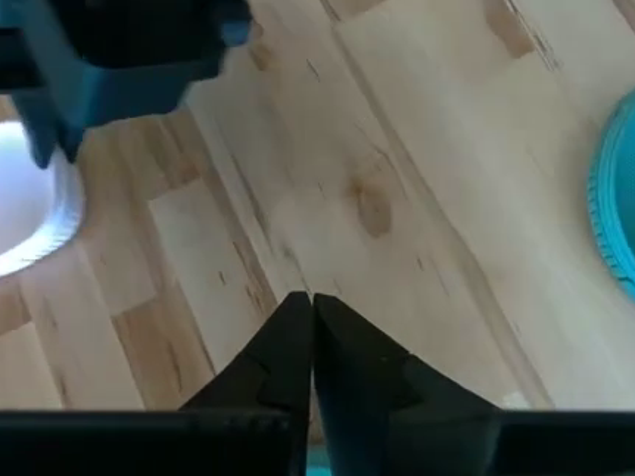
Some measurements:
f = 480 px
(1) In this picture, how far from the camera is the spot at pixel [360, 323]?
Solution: 0.088 m.
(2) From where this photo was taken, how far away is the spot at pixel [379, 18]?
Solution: 0.260 m.
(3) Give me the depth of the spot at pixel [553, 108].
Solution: 0.247 m.
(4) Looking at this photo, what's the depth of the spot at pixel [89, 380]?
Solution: 0.246 m.
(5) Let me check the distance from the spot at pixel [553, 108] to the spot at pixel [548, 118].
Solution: 0.006 m.
